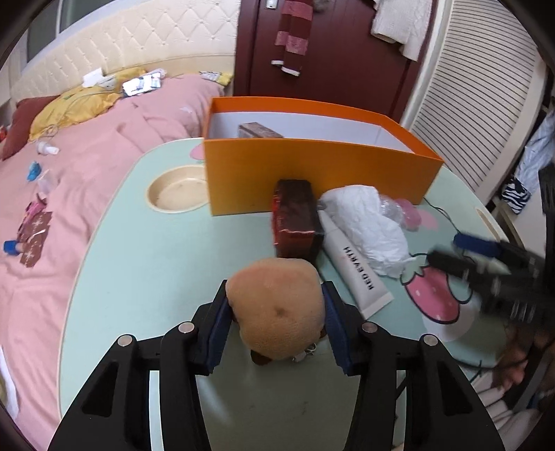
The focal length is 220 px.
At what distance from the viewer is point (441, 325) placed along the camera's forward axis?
4.64 inches

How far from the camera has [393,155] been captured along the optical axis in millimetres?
157

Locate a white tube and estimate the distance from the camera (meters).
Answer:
[356, 270], 0.132 meters

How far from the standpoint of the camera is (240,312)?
0.09 meters

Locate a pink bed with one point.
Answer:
(68, 180)

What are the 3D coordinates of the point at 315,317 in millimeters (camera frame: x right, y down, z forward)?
(18, 43, 93)

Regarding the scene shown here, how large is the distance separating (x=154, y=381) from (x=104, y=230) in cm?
13.6

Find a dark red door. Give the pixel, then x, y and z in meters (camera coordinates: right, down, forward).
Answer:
(329, 51), at (0.213, -0.706, 0.636)

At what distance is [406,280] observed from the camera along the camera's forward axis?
14.6 centimetres

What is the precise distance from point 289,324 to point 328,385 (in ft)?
0.17

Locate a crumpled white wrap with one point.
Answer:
(368, 225)

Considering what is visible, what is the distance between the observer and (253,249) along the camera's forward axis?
0.15 meters

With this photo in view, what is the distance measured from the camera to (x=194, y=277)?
131mm

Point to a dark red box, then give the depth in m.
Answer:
(295, 216), 0.126 m

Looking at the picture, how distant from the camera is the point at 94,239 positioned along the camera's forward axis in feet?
0.45

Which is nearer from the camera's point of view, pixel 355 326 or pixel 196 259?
pixel 355 326

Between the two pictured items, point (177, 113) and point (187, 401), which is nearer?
point (187, 401)

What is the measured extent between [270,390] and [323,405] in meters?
0.03

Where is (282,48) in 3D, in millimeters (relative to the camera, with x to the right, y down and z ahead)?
(22, -687, 625)

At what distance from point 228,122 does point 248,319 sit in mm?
215

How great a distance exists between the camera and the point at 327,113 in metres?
0.24

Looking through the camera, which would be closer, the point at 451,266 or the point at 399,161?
the point at 451,266

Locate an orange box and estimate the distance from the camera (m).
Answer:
(312, 176), 0.159 m
